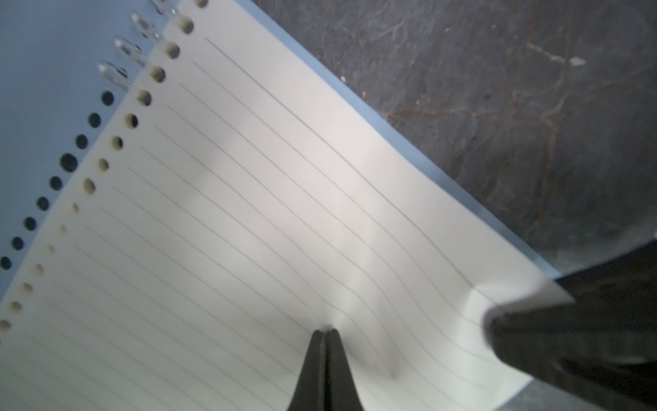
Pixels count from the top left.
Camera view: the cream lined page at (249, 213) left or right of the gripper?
From what I can see, left.

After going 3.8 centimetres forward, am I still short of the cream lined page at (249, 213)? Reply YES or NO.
NO

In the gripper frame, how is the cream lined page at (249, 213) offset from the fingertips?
Go 3.0 centimetres to the left, 4.6 centimetres up and 1.6 centimetres forward.

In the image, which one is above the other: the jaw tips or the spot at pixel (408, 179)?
The spot at pixel (408, 179) appears above the jaw tips in the image.

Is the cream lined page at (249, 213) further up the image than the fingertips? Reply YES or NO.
YES.

